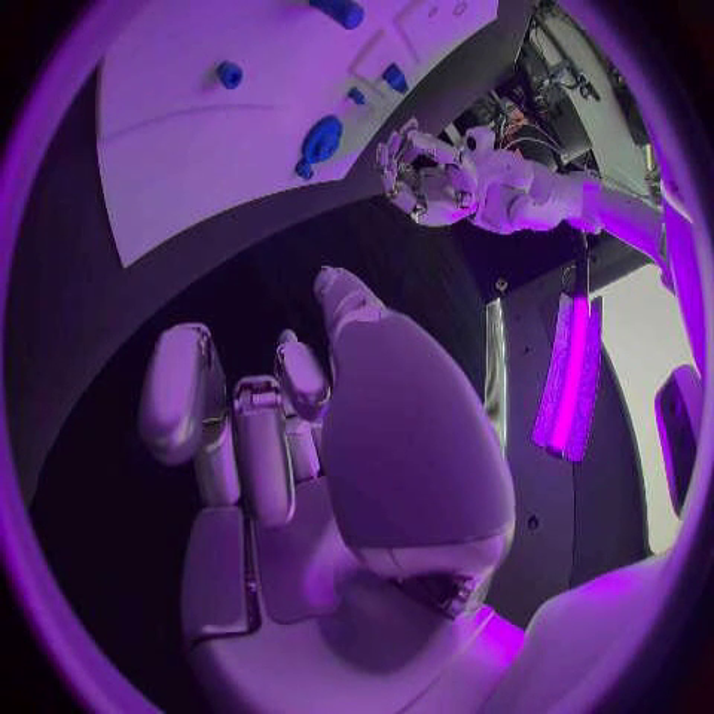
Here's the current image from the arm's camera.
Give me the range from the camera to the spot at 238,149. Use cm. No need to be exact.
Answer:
Estimated at 13 cm.
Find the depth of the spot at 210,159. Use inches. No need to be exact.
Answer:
It's roughly 5 in from the lens.
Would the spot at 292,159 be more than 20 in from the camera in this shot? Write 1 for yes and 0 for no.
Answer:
0
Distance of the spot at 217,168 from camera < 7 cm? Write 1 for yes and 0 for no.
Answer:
0
